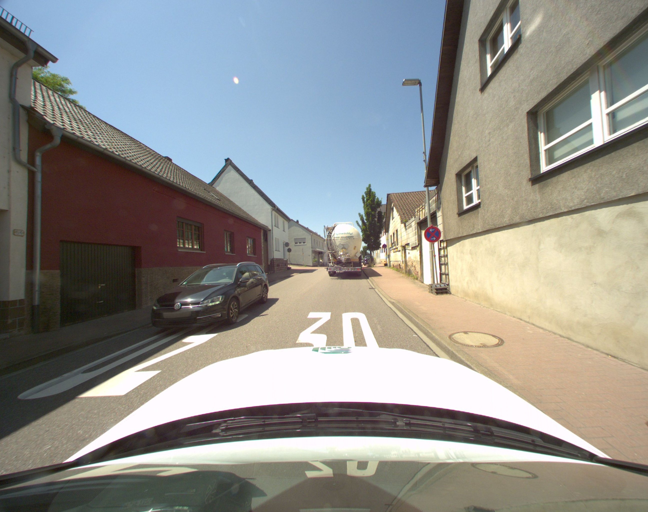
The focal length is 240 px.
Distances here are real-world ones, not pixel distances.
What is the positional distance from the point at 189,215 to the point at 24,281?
6708 mm

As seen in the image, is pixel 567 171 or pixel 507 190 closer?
pixel 567 171

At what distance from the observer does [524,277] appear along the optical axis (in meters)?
4.56

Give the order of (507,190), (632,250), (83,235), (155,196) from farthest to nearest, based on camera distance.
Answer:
(155,196)
(83,235)
(507,190)
(632,250)

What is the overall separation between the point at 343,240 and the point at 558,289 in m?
12.7

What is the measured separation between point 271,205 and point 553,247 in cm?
2491

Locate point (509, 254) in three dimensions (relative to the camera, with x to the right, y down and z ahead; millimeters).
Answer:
(3697, 8, 4942)

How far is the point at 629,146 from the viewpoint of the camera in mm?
2683

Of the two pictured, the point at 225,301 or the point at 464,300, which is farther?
the point at 464,300

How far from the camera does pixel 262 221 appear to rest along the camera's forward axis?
1032 inches

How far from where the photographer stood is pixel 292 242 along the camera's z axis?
48852mm

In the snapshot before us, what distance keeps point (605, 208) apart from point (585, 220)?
286mm

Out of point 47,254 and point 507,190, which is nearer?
point 507,190

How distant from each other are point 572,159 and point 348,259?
13381 millimetres

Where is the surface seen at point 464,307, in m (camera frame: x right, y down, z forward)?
(3.39, 1.30, 6.02)

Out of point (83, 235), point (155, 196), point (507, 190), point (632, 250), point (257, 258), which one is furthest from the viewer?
point (257, 258)

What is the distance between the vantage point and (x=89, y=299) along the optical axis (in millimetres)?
6848

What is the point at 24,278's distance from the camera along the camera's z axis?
207 inches

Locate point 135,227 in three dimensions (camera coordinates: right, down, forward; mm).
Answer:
(-6601, -896, 8269)

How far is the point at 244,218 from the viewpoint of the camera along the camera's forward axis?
1702cm

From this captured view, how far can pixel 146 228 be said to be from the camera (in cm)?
877

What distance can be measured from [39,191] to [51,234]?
3.23 feet

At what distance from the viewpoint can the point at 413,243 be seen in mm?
13479
